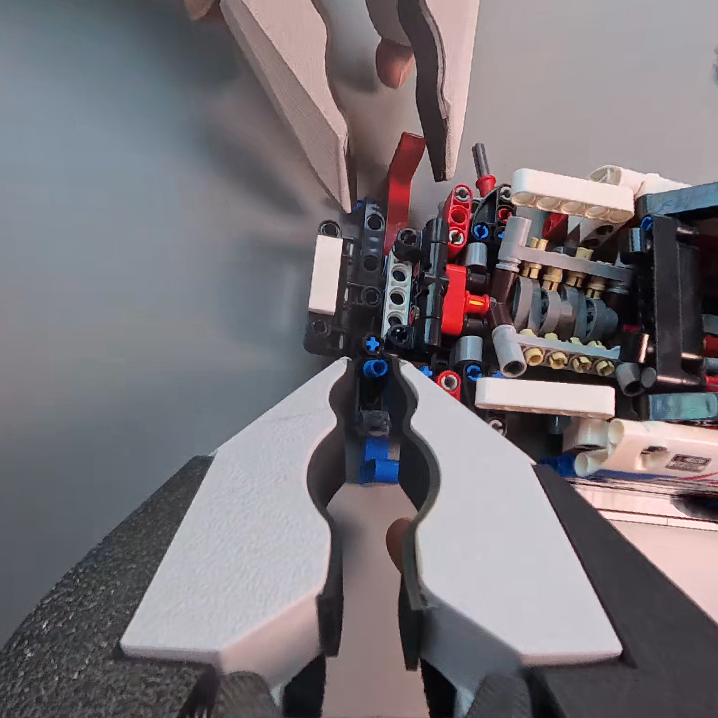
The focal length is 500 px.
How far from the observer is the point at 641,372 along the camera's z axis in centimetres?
14.4

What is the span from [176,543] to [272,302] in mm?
112

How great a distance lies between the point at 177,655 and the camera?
0.060m

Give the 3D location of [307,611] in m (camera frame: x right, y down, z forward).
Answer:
(-0.007, 0.035, 0.066)

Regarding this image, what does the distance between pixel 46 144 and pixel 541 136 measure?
0.610 feet

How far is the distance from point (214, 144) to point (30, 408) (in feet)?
0.357

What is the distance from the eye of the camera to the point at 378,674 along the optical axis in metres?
0.149

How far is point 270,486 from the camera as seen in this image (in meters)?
0.087

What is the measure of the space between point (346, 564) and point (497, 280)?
0.335 ft

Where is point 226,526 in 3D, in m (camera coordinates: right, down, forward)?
(-0.021, 0.027, 0.079)

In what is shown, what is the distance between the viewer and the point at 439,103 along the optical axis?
0.164 metres

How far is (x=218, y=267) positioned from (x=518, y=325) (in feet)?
0.335

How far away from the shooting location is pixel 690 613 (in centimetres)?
6.3

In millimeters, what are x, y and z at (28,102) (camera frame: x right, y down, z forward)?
(-110, -84, 184)

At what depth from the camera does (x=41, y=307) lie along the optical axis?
6.48 inches

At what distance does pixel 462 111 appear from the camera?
172 mm

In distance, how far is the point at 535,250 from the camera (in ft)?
0.520
